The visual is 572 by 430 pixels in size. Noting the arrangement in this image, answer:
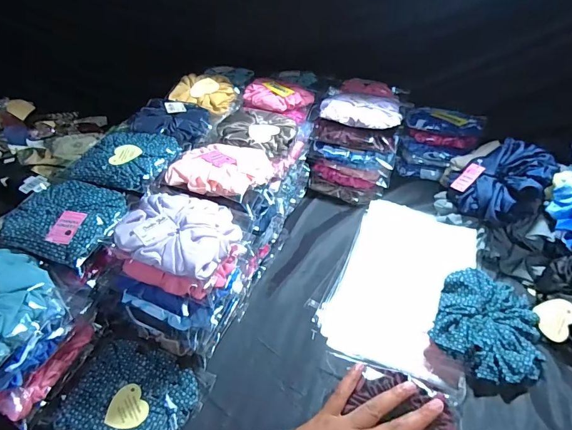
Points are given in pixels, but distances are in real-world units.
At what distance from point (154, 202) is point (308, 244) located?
26.6cm

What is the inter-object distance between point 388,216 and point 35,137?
2.934ft

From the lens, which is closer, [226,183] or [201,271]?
[201,271]

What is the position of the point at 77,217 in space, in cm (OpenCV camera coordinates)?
(-24.0, 0.3, 42.0)

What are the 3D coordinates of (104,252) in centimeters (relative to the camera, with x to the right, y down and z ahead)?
(-21.8, 4.4, 44.4)

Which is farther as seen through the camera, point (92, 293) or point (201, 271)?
point (92, 293)

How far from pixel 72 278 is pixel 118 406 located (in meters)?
0.143

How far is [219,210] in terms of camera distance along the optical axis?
1.469ft

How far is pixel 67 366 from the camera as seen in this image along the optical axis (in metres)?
0.415

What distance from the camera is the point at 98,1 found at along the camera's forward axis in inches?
39.72

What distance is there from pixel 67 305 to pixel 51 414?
0.386 ft

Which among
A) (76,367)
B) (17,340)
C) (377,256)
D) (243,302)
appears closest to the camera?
(17,340)

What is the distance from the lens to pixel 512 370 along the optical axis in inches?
18.09

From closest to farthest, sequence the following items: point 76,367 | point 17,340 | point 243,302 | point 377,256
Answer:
point 17,340
point 76,367
point 243,302
point 377,256

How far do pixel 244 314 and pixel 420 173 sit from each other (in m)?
0.443

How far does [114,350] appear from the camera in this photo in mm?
454

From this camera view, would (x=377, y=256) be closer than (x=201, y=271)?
No

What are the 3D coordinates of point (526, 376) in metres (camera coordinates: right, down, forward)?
(0.263, 0.176, 0.473)

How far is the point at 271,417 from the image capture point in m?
0.432

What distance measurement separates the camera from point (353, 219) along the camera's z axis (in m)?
0.661

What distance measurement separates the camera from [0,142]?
88.6 cm

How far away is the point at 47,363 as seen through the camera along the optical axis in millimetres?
389

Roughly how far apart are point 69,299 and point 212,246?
168 millimetres
